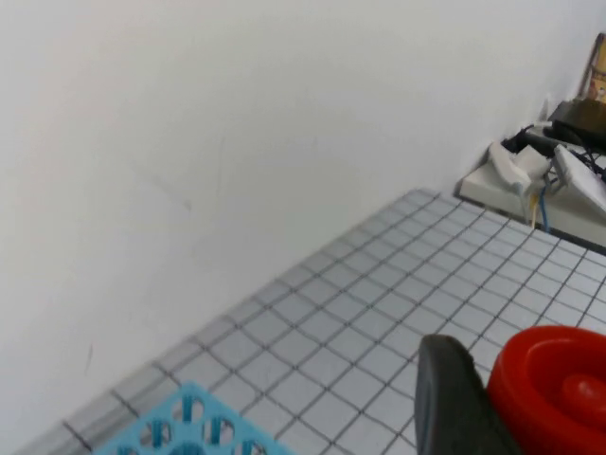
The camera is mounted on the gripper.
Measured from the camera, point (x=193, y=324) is 23 in away.
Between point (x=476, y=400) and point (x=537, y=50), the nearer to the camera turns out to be point (x=476, y=400).
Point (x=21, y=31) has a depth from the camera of 13 in.
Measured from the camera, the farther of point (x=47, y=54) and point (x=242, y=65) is point (x=242, y=65).
